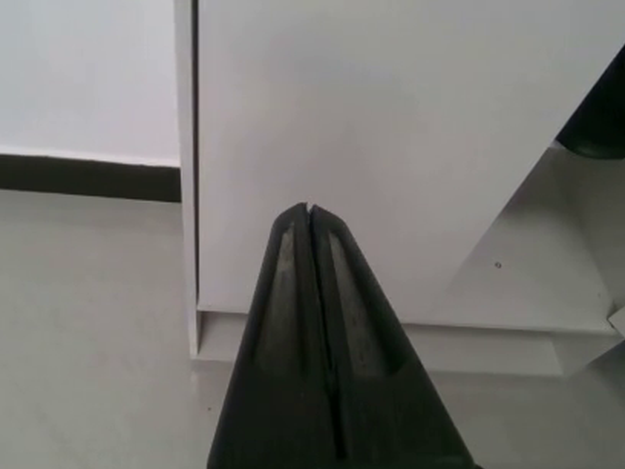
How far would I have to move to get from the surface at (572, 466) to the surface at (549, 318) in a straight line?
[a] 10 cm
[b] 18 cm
[b]
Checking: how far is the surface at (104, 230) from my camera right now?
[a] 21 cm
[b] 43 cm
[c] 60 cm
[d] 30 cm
[c]
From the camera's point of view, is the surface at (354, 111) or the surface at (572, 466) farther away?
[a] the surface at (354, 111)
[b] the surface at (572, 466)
[b]
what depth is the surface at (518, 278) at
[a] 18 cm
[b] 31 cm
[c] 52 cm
[c]
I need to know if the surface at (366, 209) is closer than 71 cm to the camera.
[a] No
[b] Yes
[b]
